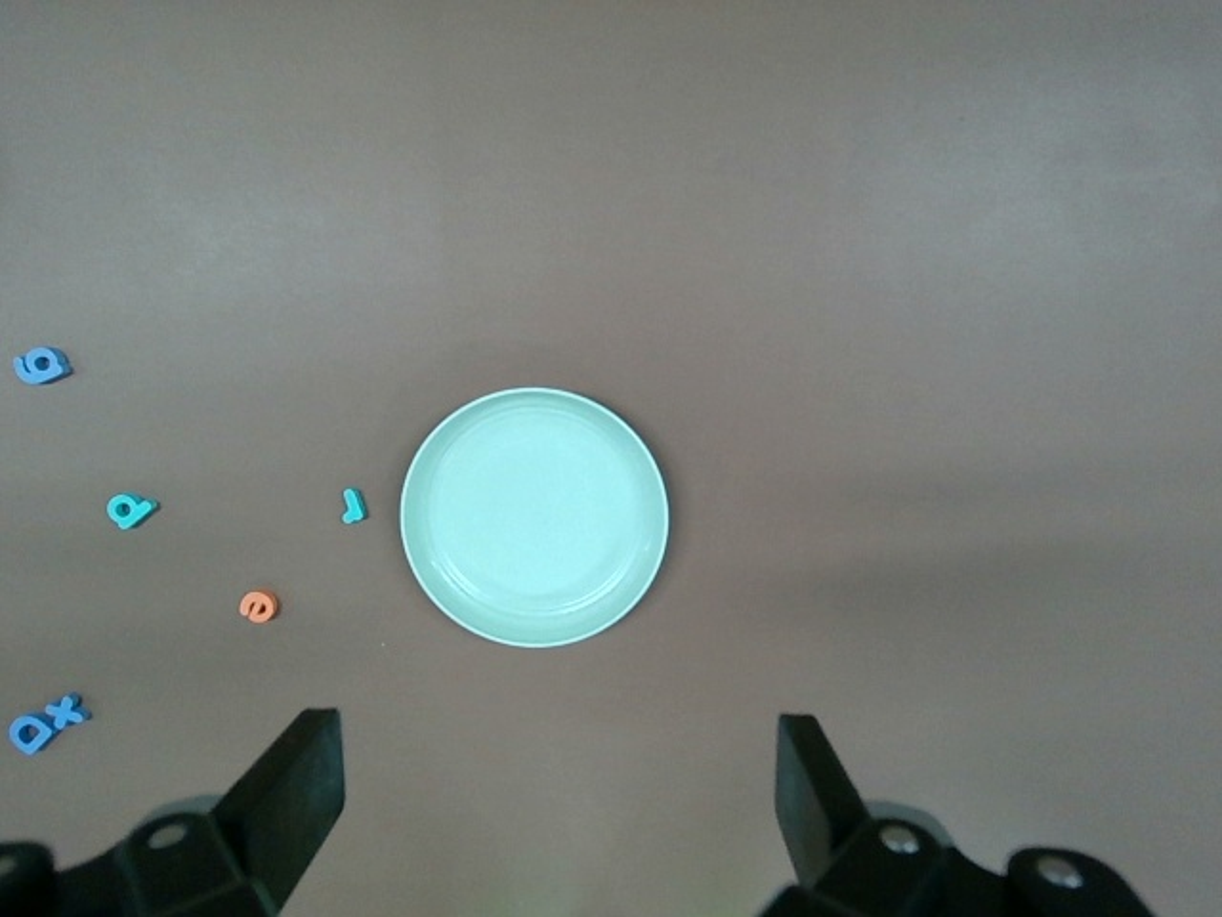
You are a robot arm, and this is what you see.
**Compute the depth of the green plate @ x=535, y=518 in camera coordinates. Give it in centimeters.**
About 57.0 centimeters.

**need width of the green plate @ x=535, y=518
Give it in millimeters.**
I'd say 200 millimeters.

